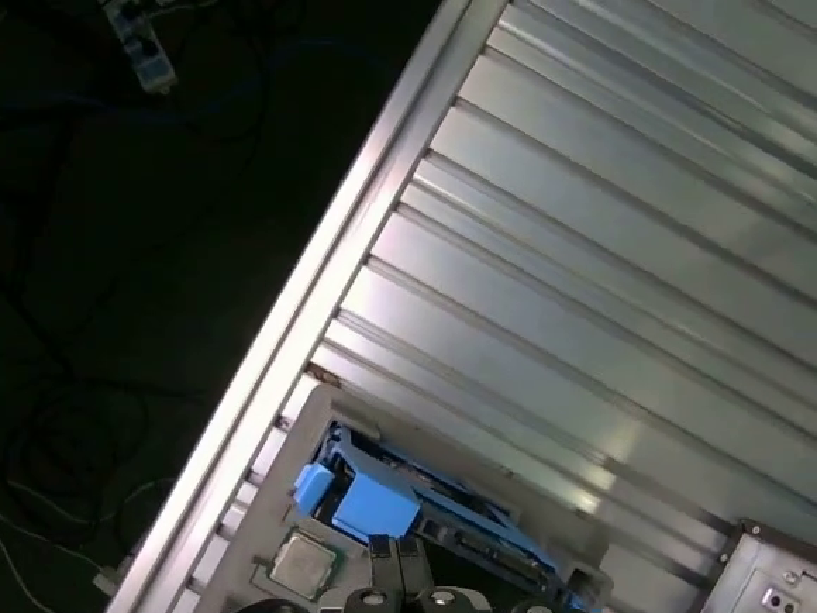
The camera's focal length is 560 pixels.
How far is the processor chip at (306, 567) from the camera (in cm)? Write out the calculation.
Physical span ~ 3.4 cm
Edge pixels: (279, 552), (327, 579)
Span in pixels = sqrt((327 - 279)**2 + (579 - 552)**2) = 55 px
Depth = focal length * physical span / span in pixels = 560 * 3.4 / 55 = 34.6 cm
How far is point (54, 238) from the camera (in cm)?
118.5
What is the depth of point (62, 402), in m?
1.19
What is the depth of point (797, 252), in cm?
37.4
